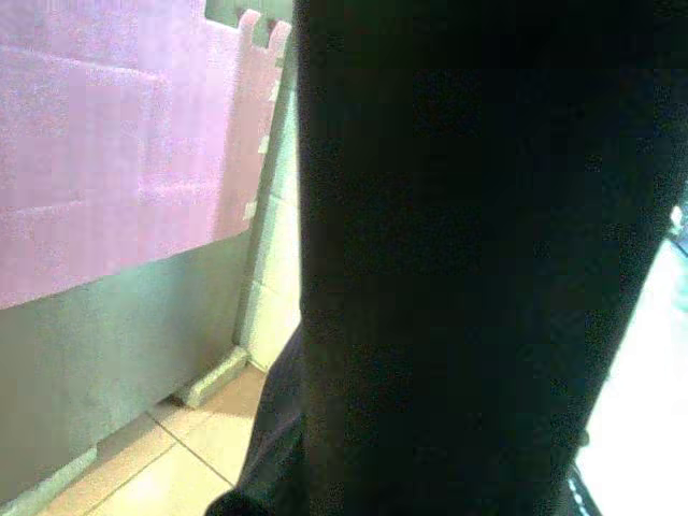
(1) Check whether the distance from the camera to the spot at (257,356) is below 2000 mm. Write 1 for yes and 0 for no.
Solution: 1
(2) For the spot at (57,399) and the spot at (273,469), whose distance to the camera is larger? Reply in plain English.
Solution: Farther: the spot at (57,399)
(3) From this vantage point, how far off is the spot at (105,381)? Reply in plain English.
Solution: That's 743 mm.
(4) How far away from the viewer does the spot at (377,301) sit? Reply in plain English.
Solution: I'd say 65 mm.
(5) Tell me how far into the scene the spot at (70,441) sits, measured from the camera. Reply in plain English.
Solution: I'd estimate 739 mm.
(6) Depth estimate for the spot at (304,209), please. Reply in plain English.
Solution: Close to 65 mm.
